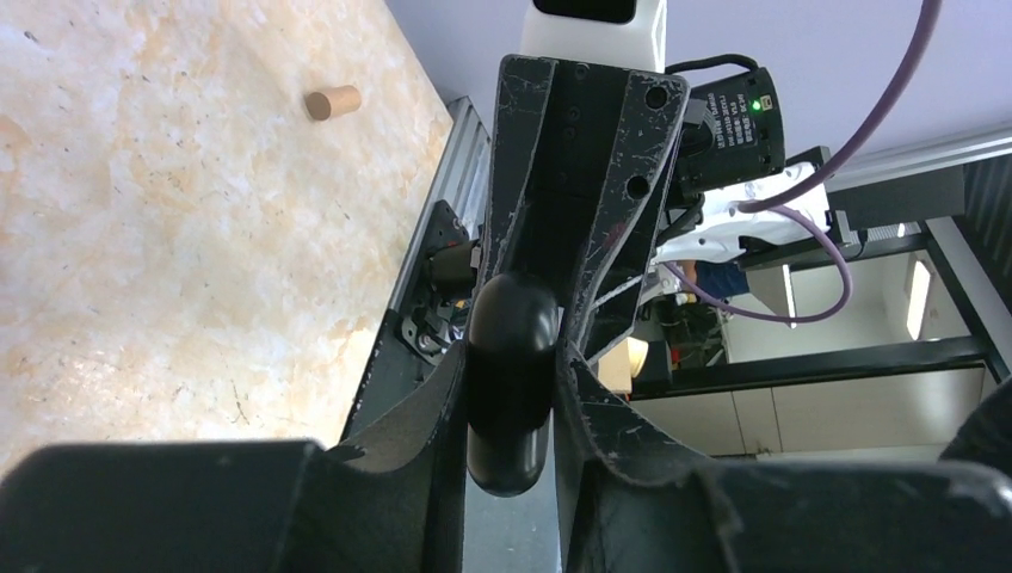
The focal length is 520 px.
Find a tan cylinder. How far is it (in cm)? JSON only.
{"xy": [332, 102], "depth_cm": 44.4}
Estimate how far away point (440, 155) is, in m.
0.657
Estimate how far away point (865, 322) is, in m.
4.049
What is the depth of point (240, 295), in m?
0.354
